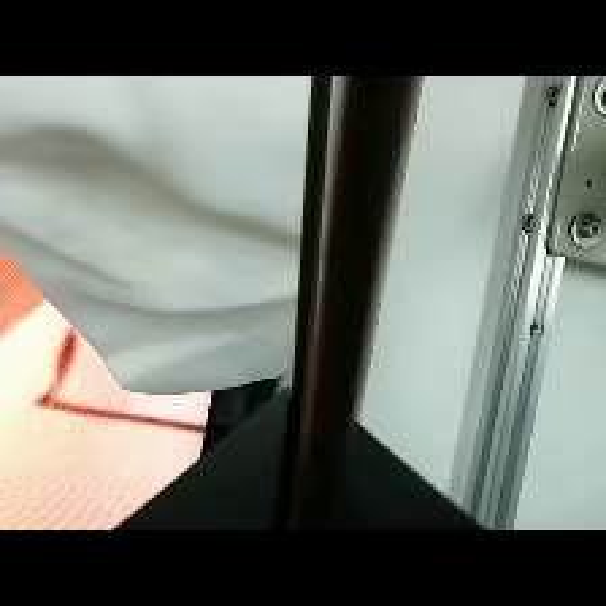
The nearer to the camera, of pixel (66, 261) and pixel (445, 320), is pixel (66, 261).
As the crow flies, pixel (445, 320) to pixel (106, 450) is 7.0 inches.
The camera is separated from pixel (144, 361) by 11.0 inches.
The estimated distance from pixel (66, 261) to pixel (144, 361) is 2.1 inches.
